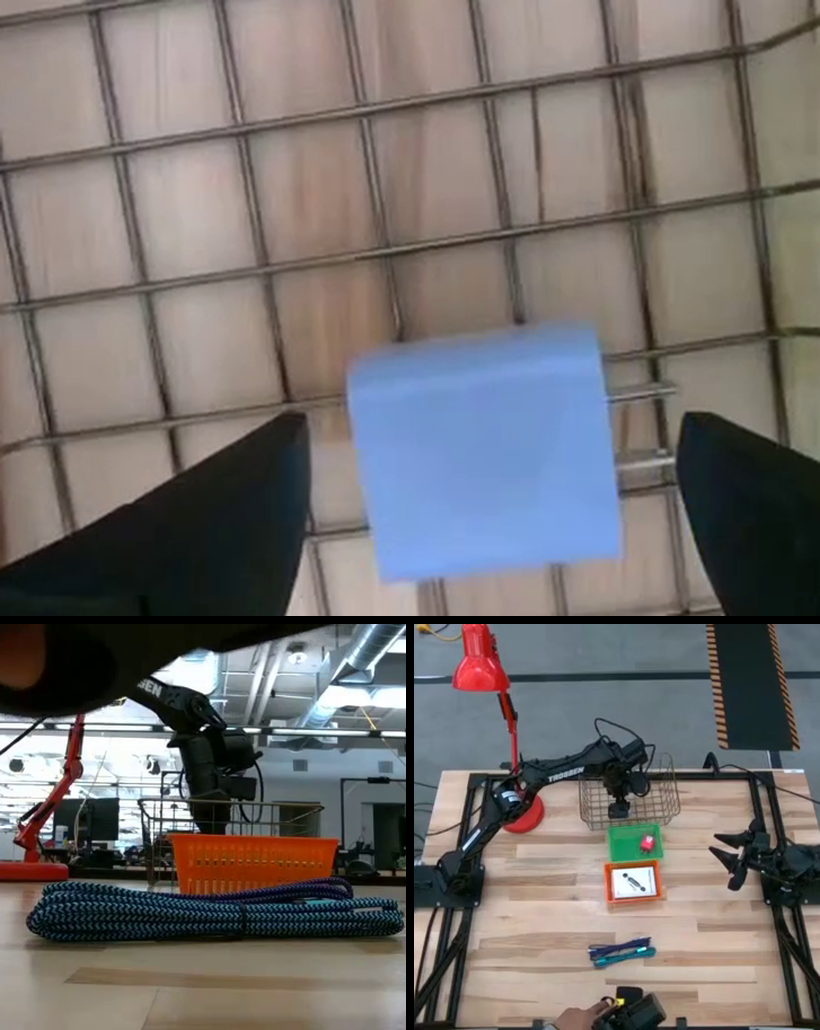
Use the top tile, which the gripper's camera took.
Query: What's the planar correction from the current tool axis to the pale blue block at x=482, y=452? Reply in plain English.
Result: For a straight-on approach to the pale blue block at x=482, y=452, shift the end effector 0.2 cm to the left and 1.0 cm down.
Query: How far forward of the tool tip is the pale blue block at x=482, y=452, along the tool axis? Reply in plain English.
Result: The fingertips would draw even with the pale blue block at x=482, y=452 after a forward move of 1.6 cm.
